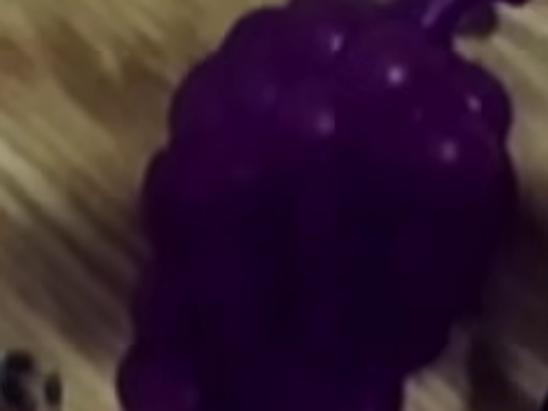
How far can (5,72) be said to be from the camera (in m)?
0.213

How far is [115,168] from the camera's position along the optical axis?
0.690ft

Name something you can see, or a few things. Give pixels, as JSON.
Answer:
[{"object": "grapes", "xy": [338, 226]}]

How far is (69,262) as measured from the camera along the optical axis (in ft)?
0.704

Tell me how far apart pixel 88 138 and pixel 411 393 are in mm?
98

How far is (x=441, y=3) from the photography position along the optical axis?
18.2cm

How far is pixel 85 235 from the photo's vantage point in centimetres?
21.3

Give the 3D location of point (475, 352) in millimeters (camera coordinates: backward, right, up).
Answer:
(-201, 47, -34)

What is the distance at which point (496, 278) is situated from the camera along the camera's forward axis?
0.199 meters

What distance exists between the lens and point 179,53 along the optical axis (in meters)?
0.205

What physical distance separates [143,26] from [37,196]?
4.9 cm

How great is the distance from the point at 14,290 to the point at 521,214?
12.5 cm

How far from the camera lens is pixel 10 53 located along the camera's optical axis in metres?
0.212

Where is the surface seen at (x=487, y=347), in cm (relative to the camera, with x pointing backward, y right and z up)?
(-20.1, 5.0, -3.3)
